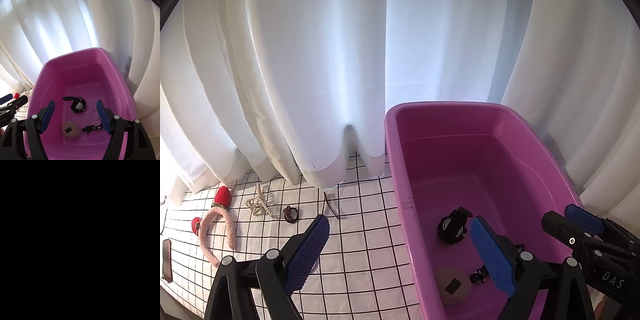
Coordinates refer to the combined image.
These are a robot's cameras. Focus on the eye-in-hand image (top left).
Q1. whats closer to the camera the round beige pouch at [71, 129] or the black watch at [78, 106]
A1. round beige pouch

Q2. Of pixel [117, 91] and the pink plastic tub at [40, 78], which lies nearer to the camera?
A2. pixel [117, 91]

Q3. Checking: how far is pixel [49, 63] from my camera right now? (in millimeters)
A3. 301

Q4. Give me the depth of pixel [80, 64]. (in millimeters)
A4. 328

